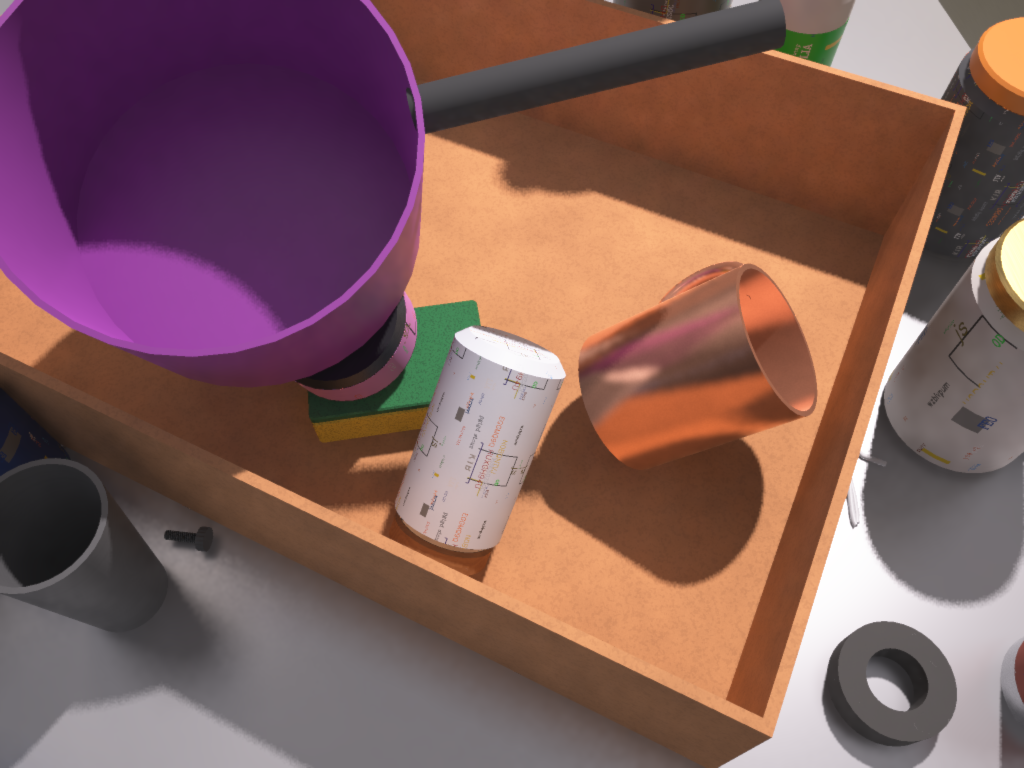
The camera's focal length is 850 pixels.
[request] Could you estimate how far the pot seen at [256, 165] is from the camera, in inches? Use a full sentence.
[reply] The pot seen at [256, 165] lies at roughly 19.1 in from the camera.
[request] What distance separates the mug seen at [698, 368] from the camera, in inches? Use a full sentence.
[reply] By my estimate, the mug seen at [698, 368] is 17.1 in from the camera.
[request] How much distance separates the camera from the cup seen at [60, 533], in inches? Use a full sentence.
[reply] The scene depth at the cup seen at [60, 533] is 17.9 in.
[request] How far does the jar seen at [475, 446] lie from the point of view of this shot, in inches? Use a full sentence.
[reply] The jar seen at [475, 446] appears at a camera distance of 16.9 in.
[request] What distance is there between the spot at pixel [495, 551] and the spot at pixel [772, 286], in inches? Use a full sentence.
[reply] The distance from the spot at pixel [495, 551] to the spot at pixel [772, 286] is 8.7 in.
[request] The spot at pixel [178, 257] — depth, in inches? Use a full sentence.
[reply] By my estimate, the spot at pixel [178, 257] is 18.7 in from the camera.
[request] Taking 10 in as the threshold, is the spot at pixel [440, 315] beyond it from the camera? True or false?
[reply] true
